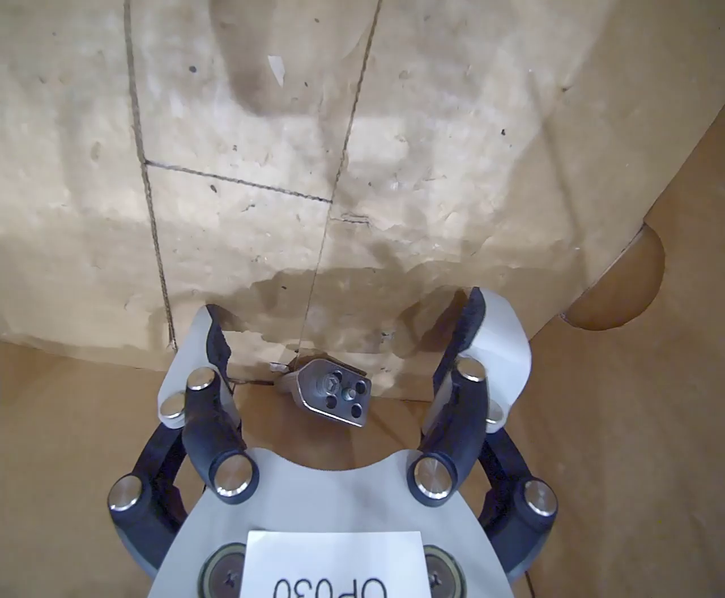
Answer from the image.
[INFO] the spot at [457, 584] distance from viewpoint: 157 millimetres
